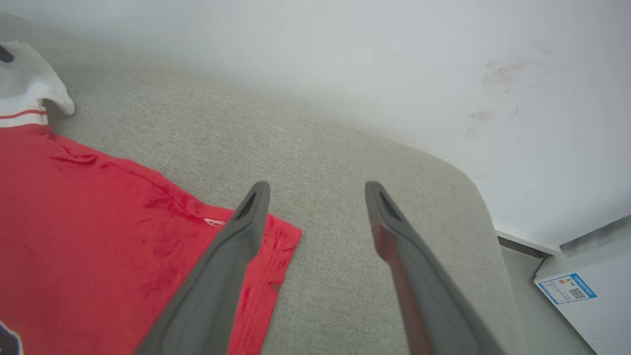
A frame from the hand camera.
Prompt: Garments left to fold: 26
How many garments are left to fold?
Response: 26 garments

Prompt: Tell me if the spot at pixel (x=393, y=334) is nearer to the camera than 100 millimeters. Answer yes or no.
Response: no

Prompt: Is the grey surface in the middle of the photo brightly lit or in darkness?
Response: Brightly lit

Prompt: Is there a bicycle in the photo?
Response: No, there is no bicycle in the photo.

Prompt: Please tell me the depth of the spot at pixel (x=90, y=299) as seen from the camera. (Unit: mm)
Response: 169

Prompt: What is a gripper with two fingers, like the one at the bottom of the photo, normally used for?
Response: It is used to grasp and move objects.

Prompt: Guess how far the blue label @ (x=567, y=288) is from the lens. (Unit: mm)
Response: 632

